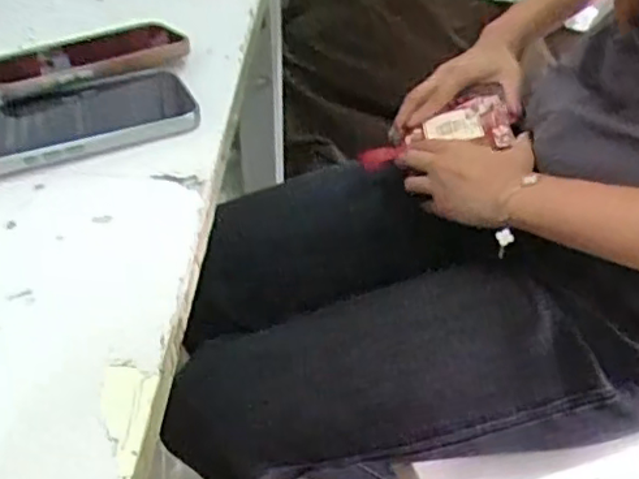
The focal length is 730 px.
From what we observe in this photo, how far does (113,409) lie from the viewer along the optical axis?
13.01 inches

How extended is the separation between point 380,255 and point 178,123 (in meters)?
0.259

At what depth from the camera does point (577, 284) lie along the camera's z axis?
60.9 cm

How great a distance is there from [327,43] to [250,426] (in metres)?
0.681

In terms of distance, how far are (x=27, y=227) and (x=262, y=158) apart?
2.617ft

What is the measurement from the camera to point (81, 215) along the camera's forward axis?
1.416 ft

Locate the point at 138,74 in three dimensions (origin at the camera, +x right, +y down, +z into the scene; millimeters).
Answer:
(-133, -121, 538)

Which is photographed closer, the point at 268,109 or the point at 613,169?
the point at 613,169

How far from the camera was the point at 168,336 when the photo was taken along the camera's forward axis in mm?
365

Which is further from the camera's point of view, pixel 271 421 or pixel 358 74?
pixel 358 74

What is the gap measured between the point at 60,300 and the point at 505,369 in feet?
1.245

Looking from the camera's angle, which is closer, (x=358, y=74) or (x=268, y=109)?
(x=268, y=109)

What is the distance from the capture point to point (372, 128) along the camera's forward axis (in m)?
1.214

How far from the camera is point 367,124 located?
1.208 metres

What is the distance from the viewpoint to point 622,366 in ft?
2.003

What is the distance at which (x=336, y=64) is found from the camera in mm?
1188

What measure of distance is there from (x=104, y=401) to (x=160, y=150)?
217 mm

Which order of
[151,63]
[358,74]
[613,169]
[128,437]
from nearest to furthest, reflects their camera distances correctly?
1. [128,437]
2. [151,63]
3. [613,169]
4. [358,74]

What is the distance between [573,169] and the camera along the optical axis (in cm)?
63.2

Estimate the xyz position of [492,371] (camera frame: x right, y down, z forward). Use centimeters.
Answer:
(14.5, 11.1, 61.4)

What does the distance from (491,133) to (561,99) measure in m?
0.071

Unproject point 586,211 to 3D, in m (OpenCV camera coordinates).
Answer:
(0.200, -0.021, 0.549)

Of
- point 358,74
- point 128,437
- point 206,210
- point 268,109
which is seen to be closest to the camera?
point 128,437
